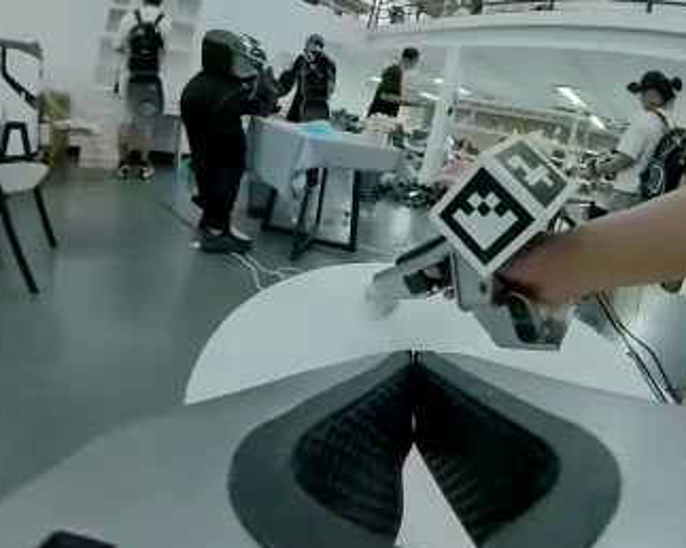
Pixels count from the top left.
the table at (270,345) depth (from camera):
33.8 centimetres
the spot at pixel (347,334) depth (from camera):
37.4 centimetres
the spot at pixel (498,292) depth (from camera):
23.5 centimetres
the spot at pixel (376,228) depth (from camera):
290.7 centimetres
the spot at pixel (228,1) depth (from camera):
291.5 centimetres
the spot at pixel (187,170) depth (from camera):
333.0 centimetres
